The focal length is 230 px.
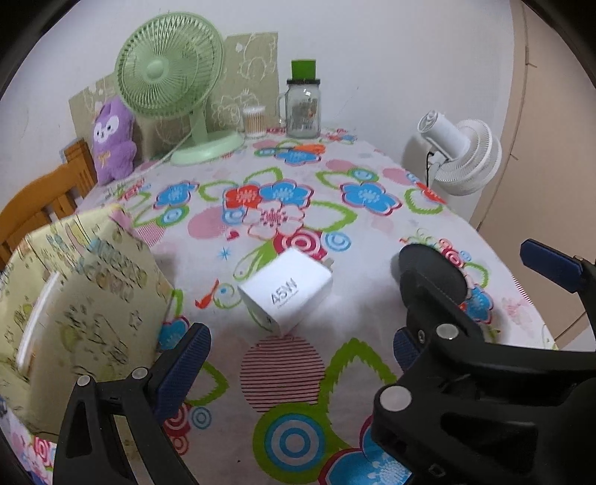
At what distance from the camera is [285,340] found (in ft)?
0.52

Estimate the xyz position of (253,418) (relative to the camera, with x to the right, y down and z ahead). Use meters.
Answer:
(-0.030, 0.101, 0.120)

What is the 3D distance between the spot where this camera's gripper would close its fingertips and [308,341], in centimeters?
3.7

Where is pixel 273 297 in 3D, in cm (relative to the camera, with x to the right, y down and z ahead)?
(-1.8, 2.4, 15.4)

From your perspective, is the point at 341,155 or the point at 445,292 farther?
the point at 341,155

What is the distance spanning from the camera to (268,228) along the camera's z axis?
245mm

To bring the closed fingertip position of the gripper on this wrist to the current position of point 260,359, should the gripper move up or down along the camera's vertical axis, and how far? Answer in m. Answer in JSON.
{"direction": "down", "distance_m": 0.034}

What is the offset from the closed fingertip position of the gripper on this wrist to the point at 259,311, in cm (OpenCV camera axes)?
(-2.8, 0.0, 2.7)

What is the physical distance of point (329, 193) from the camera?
294 mm

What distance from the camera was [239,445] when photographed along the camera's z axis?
0.11 metres

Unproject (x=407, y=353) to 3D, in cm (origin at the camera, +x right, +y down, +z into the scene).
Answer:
(4.3, 3.7, 7.9)

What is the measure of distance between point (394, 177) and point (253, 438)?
1.252 feet

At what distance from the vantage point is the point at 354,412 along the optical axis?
121 mm

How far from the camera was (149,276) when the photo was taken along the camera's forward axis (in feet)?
0.48

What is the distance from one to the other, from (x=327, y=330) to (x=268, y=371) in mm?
53

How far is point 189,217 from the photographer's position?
26.6cm

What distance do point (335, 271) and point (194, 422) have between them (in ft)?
0.55

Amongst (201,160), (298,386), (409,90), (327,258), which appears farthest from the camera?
(409,90)

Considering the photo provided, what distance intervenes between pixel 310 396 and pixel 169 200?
0.32 metres

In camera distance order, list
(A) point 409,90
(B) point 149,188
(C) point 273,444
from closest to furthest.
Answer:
1. (C) point 273,444
2. (B) point 149,188
3. (A) point 409,90

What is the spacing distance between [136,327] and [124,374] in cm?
3.5

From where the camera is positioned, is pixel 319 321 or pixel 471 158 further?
pixel 471 158

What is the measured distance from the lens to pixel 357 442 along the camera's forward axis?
10.7cm

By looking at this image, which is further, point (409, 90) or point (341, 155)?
point (409, 90)

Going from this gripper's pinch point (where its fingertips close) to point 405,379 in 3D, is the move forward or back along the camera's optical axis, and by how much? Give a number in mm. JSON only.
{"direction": "back", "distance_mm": 80}

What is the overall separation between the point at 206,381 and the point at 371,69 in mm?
765

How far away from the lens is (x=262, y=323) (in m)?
0.17
